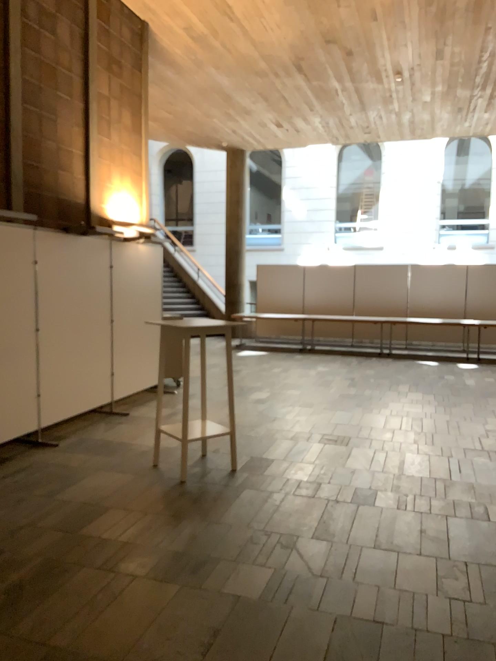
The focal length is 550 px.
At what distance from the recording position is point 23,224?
4805 mm

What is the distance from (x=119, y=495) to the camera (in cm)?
379

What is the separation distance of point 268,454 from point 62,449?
176cm

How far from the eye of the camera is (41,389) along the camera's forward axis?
197 inches

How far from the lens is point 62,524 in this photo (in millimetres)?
3365

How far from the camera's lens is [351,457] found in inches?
181

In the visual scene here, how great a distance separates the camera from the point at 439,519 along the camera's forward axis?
11.5 feet

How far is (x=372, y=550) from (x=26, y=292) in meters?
3.48

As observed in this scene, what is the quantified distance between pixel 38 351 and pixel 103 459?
1.19 m

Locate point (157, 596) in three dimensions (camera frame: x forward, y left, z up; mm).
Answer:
(2625, 423, -1293)

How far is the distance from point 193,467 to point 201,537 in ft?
3.86

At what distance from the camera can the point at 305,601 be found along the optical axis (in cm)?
259

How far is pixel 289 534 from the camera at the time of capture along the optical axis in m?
3.26

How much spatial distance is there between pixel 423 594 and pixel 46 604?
1779 millimetres

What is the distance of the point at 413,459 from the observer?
453 centimetres

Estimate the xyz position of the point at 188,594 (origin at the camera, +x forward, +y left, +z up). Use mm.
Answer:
(2648, 279, -1292)

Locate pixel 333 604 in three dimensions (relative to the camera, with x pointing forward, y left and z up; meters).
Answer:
(2.57, -0.40, -1.30)
